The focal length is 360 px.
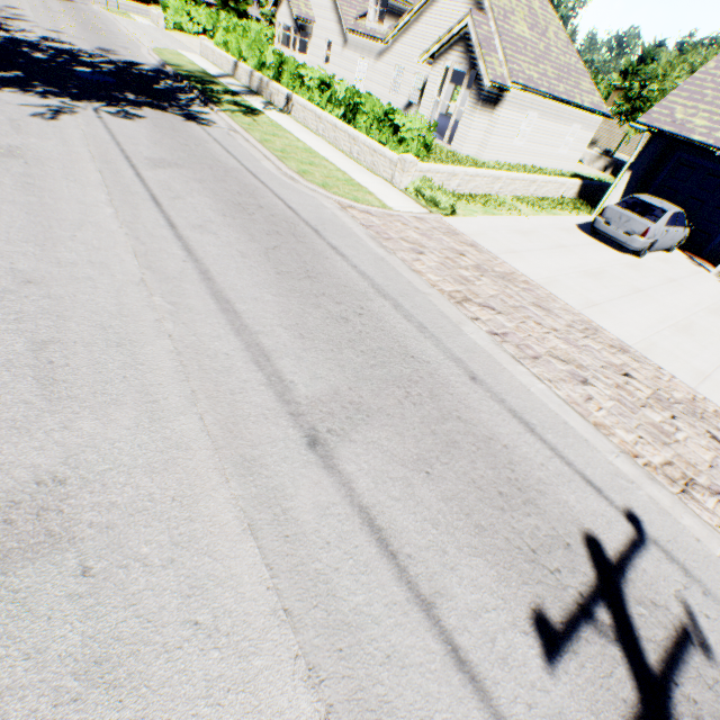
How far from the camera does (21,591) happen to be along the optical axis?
2.43 meters

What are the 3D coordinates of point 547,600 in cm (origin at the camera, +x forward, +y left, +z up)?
(322, -167, -215)

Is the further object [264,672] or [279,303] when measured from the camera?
[279,303]

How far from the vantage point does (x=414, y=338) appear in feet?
18.7

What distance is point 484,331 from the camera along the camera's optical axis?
633cm

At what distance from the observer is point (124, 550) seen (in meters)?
2.73

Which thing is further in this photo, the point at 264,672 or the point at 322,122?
the point at 322,122

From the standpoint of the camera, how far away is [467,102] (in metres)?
18.3

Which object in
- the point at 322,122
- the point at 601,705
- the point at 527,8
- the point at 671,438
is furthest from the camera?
the point at 527,8

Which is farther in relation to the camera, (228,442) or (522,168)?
(522,168)

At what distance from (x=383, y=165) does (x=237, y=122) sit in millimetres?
5394

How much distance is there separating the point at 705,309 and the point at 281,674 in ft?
44.0

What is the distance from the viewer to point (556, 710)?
2652 mm

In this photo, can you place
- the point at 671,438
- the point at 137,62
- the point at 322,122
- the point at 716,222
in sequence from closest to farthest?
the point at 671,438
the point at 322,122
the point at 716,222
the point at 137,62

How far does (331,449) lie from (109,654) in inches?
87.0

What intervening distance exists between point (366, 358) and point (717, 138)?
1624cm

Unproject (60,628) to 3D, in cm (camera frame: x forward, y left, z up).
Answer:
(234, 195, -174)

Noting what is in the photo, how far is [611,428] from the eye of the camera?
5223 mm

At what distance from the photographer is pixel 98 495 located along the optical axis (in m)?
2.97

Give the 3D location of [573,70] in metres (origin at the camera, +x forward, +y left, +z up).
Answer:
(20.86, -12.35, 16.79)

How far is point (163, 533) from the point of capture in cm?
288

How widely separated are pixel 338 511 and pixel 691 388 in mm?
7261

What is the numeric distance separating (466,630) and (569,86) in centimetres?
2709
